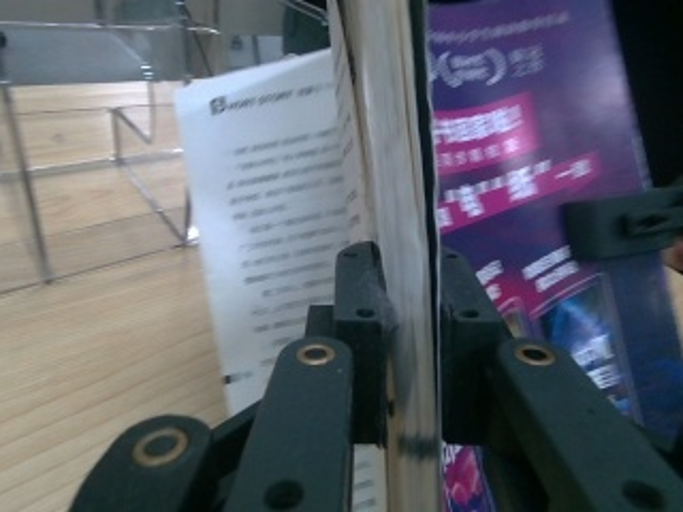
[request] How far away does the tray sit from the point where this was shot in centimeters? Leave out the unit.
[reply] tray not visible
[request] Locate the white printed sheet and estimate the distance from the camera (centimeters).
[reply] 269,203, 17.9 centimeters
